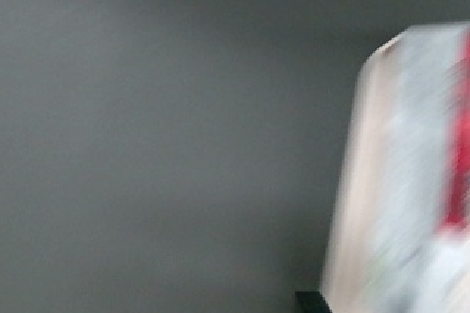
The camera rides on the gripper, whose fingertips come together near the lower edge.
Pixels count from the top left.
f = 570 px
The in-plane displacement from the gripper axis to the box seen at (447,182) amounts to 0.192 metres right and 0.022 metres down.
